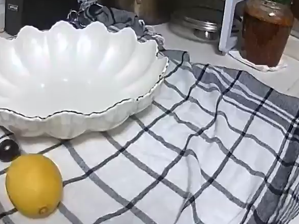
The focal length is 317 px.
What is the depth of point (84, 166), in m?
0.358
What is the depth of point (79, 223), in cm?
29.7
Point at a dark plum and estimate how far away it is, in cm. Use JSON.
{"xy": [8, 149], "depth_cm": 35.2}
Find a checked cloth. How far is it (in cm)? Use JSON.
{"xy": [153, 199], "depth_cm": 32.1}
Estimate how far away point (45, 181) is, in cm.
28.3
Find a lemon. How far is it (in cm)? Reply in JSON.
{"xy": [34, 185], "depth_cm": 27.8}
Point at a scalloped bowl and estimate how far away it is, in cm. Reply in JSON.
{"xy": [64, 82], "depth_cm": 49.7}
